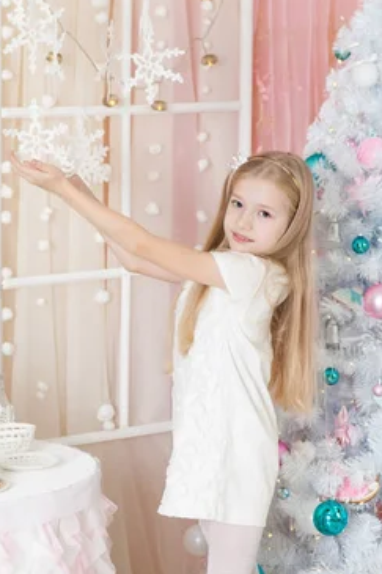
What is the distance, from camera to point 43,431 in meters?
3.26

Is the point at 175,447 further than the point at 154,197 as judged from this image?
No

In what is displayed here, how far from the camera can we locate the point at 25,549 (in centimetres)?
244

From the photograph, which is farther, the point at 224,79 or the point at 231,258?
the point at 224,79

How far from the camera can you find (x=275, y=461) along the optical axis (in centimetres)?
275

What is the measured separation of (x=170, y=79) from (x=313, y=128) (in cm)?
44

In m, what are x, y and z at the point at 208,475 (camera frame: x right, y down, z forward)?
(0.04, 0.39, 2.67)

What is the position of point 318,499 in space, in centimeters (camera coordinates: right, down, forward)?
(31, 51, 309)

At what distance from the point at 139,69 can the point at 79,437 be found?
0.94 meters

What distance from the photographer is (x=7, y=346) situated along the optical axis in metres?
3.15

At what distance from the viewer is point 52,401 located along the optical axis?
129 inches

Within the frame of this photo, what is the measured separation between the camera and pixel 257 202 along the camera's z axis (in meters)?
2.75

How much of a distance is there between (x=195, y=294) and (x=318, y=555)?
2.54 ft

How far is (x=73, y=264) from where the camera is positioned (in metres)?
3.27

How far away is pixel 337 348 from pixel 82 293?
2.17ft

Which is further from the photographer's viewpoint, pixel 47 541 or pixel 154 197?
pixel 154 197

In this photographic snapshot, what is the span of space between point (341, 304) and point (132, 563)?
0.96 meters

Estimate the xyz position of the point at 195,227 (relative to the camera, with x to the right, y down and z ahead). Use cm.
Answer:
(1, -16, 348)

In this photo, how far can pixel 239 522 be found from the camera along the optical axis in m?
2.69

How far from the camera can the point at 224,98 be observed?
351 centimetres

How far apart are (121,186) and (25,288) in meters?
0.36
